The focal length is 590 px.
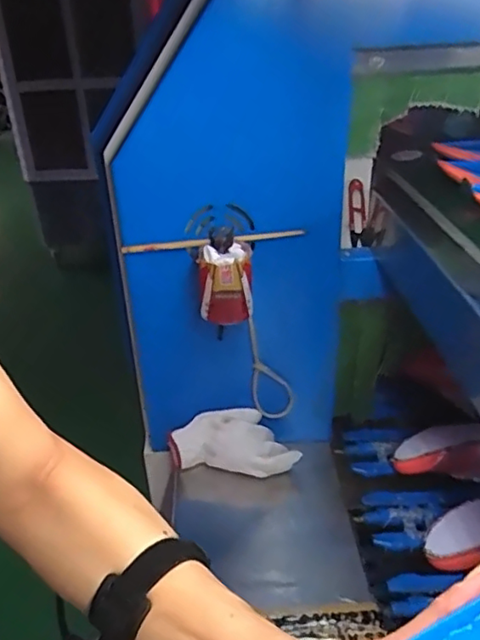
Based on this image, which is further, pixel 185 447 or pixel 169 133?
pixel 185 447

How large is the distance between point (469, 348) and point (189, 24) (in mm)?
488

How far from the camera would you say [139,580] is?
335mm

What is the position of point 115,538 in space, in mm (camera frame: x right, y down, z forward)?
(-76, 133, 351)

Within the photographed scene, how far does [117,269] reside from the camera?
2.621 ft

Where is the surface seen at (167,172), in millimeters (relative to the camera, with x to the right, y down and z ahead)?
(-97, -198, 792)

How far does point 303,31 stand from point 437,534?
2.086 feet

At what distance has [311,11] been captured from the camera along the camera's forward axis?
2.106 ft

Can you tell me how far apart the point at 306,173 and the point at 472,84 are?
8.64 inches

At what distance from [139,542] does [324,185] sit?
0.533 meters

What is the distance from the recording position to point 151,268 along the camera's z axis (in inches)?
32.40

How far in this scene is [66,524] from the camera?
0.361m

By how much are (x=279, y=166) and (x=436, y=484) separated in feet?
1.680

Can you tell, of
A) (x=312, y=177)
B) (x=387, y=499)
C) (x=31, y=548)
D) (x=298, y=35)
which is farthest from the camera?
(x=387, y=499)

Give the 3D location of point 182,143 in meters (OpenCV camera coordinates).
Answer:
(-0.076, -0.232, 0.775)

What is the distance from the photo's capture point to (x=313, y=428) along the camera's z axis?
90.5cm

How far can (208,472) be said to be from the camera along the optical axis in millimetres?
851

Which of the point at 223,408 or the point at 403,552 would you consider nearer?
the point at 403,552

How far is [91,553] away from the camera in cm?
35.0

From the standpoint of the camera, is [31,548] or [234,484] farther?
[234,484]

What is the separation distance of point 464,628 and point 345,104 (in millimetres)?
592

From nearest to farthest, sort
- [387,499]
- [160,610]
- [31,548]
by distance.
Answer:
1. [160,610]
2. [31,548]
3. [387,499]

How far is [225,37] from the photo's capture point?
0.690 m
